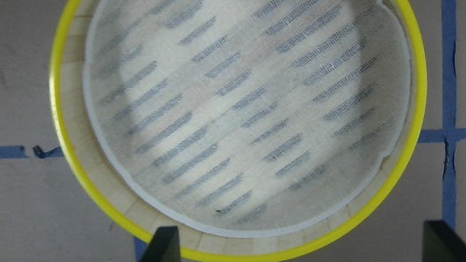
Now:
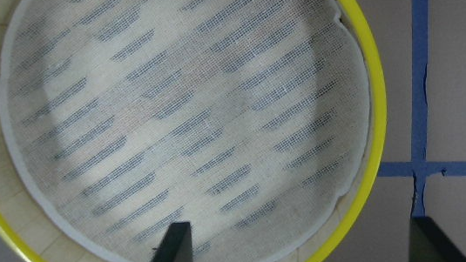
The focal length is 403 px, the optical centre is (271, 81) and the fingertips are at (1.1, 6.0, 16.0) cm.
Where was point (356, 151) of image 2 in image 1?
[397, 117]
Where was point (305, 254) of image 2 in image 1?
[355, 207]
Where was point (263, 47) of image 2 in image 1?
[312, 29]
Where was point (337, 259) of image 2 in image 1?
[384, 212]
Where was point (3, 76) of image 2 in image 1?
[87, 61]
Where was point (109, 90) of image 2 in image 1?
[177, 71]
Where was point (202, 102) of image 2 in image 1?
[259, 79]
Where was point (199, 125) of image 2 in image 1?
[257, 100]
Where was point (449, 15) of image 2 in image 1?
out of view
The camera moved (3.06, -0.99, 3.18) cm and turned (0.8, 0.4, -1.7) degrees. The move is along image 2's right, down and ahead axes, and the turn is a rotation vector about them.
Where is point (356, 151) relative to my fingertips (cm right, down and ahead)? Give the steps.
Same point in image 1: (397, 117)
Lens distortion: small
Corrected for the turn = (397, 117) rotated by (-0.8, -0.4, 1.7) degrees = (393, 126)
Parallax in x = 393 - 356 = 37 px
Pixels from centre = 393 - 271 = 122 px
Depth = (focal length * move right - pixels from centre * move ahead) / parallax = (403 * 3.06 - 122 * 3.18) / 37 = (1233.18 - 387.96) / 37 = 845.22 / 37 = 22.8 cm
Right of the camera = (x - centre x) * depth / focal length = (356 - 271) * 22.8 / 403 = 4.8 cm
Down from the camera = (y - centre y) * depth / focal length = (151 - 81) * 22.8 / 403 = 4.0 cm
Offset = (right, down, depth) - fingertips = (4.8, 4.0, 22.8) - (1.1, 6.0, 16.0) = (3.7, -2.0, 6.8) cm
Between the fingers? no
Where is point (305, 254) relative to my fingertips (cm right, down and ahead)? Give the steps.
Same point in image 1: (355, 207)
Lens distortion: small
Corrected for the turn = (355, 207) rotated by (-0.8, -0.4, 1.7) degrees = (349, 215)
Parallax in x = 349 - 305 = 44 px
Pixels from centre = 349 - 271 = 78 px
Depth = (focal length * move right - pixels from centre * move ahead) / parallax = (403 * 3.06 - 78 * 3.18) / 44 = (1233.18 - 248.04) / 44 = 985.14 / 44 = 22.4 cm
Right of the camera = (x - centre x) * depth / focal length = (305 - 271) * 22.4 / 403 = 1.9 cm
Down from the camera = (y - centre y) * depth / focal length = (254 - 81) * 22.4 / 403 = 9.6 cm
Offset = (right, down, depth) - fingertips = (1.9, 9.6, 22.4) - (1.1, 6.0, 16.0) = (0.8, 3.6, 6.4) cm
Between the fingers? no
